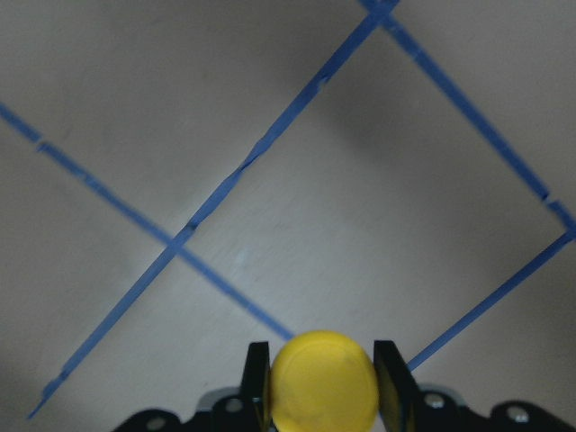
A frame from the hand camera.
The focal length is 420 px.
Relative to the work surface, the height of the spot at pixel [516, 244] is zero millimetres.
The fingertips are one hundred ninety-seven millimetres off the work surface.
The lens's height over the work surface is three hundred twenty-eight millimetres.
